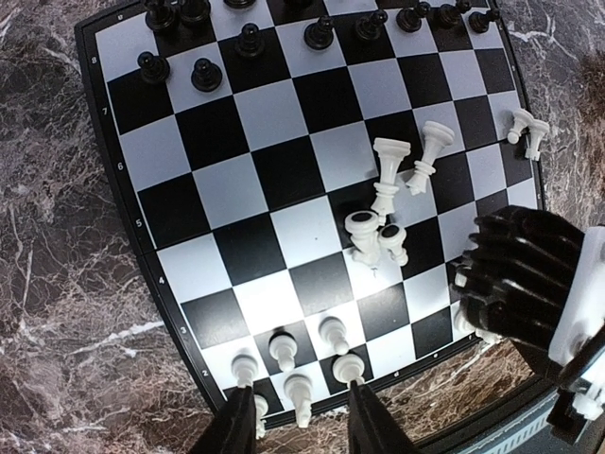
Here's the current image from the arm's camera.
pixel <224, 181> camera range (cm) = 16
pixel <445, 319> z distance from camera (cm) = 20
pixel <77, 78> distance from lens (cm) = 15
pixel <395, 387> depth value (cm) = 22
distance from pixel <284, 246> to pixel <107, 263> (cm) = 11
distance camera to pixel <284, 246> (cm) = 17
pixel <107, 263> camera depth (cm) = 17
